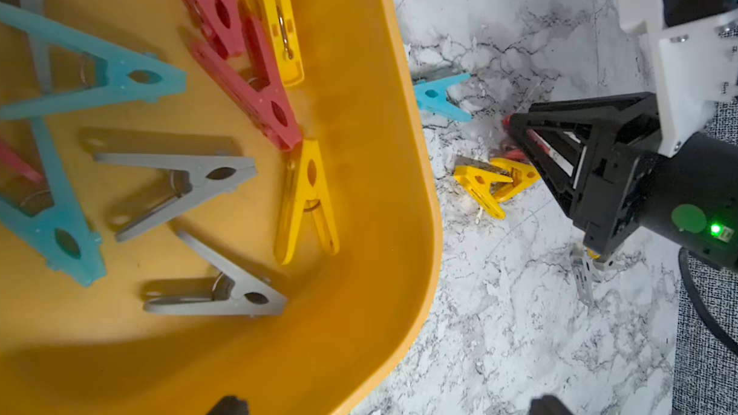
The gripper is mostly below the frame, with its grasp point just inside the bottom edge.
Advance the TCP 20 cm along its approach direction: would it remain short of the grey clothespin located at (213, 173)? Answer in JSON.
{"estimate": false}
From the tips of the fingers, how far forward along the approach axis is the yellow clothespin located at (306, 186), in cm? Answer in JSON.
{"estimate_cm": 10.3}
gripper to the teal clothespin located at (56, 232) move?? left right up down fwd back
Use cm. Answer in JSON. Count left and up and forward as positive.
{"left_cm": 10.3, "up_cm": 1.7, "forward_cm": 4.7}
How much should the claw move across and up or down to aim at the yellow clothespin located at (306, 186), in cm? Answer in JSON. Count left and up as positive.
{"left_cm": 3.3, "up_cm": 0.3}
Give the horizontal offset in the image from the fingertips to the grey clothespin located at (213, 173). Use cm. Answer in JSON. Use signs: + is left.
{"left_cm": 6.6}
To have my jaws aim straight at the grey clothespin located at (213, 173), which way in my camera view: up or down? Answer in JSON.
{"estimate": "up"}
